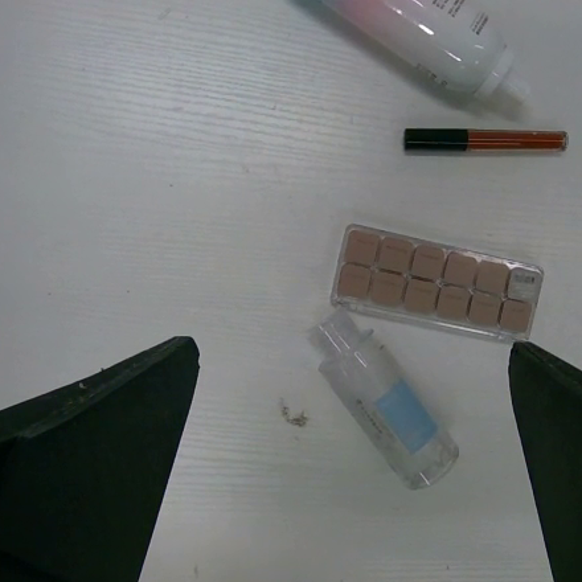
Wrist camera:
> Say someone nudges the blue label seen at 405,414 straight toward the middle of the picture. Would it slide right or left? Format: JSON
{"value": "left"}
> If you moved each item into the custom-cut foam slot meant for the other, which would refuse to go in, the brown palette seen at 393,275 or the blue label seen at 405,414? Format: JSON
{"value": "the brown palette"}
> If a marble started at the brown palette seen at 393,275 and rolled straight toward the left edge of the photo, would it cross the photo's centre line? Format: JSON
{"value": "yes"}
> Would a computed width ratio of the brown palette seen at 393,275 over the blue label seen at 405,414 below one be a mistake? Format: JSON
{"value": "yes"}
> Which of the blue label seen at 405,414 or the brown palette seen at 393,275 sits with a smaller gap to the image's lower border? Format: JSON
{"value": "the blue label"}
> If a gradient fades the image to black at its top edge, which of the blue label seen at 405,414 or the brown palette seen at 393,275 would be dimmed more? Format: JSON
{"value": "the brown palette"}
